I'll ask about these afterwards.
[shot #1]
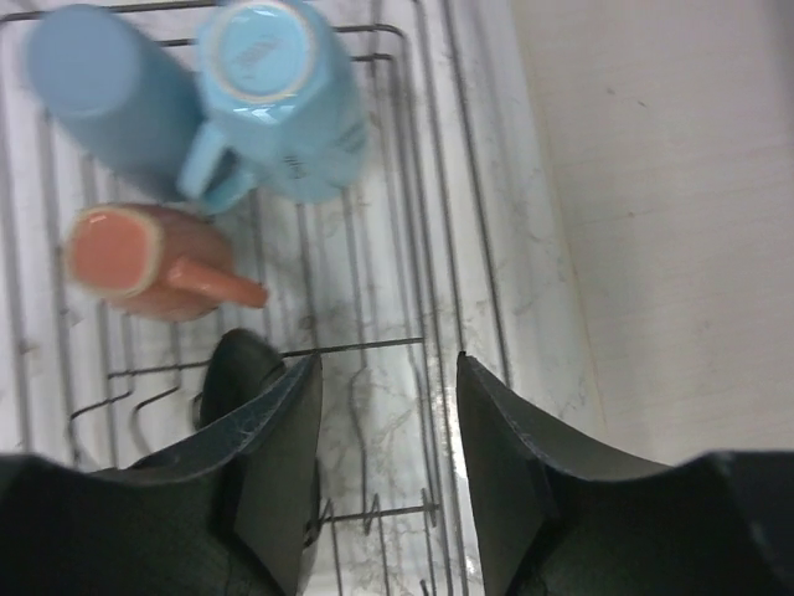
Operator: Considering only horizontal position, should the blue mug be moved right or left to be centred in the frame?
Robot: right
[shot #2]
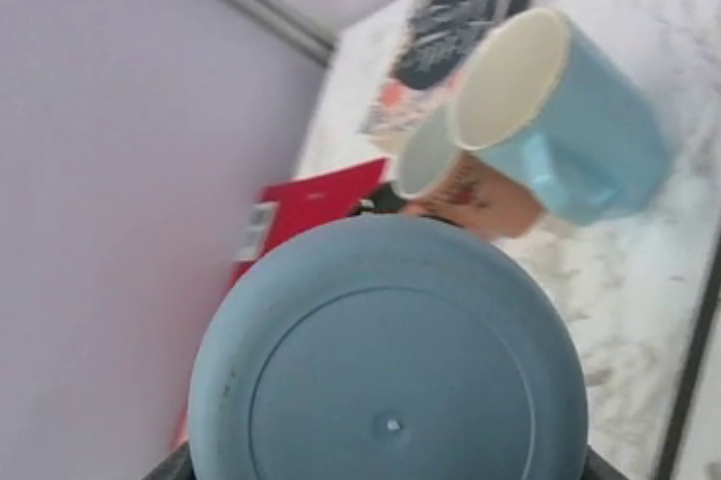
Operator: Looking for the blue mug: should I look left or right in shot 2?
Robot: right
